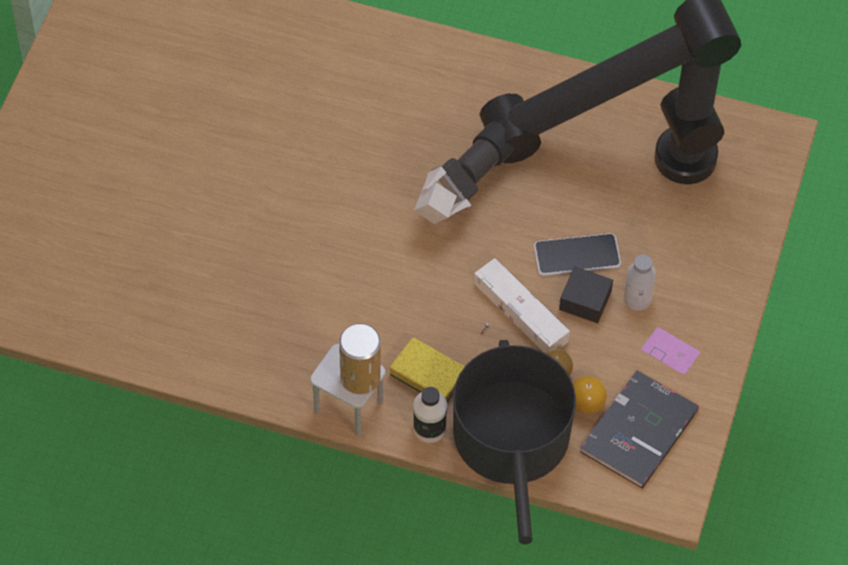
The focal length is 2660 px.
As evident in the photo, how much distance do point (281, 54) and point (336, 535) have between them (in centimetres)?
98.3

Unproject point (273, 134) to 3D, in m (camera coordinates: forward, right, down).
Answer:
(4.713, -0.267, -0.262)

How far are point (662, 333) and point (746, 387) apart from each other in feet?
2.94

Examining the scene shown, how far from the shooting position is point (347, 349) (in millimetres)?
4219

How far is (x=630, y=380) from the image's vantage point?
4442 mm

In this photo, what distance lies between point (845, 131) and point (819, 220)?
24.0 centimetres

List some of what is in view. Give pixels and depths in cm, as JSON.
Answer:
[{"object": "sponge", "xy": [426, 368], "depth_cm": 443.5}, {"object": "phone", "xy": [577, 254], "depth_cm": 457.8}]

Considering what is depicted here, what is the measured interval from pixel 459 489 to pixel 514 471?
1.01m

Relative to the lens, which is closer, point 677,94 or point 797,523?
point 677,94

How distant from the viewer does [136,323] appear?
4.51m

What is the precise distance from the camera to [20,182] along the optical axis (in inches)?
183.22

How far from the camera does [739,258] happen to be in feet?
15.05

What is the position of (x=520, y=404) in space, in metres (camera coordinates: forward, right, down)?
(4.427, 0.161, 0.204)

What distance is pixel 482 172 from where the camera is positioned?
458.7 cm

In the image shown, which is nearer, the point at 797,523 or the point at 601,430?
the point at 601,430

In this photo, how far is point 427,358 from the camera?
4.45m

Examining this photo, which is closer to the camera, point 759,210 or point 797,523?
point 759,210

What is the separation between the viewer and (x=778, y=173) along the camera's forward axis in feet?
15.36
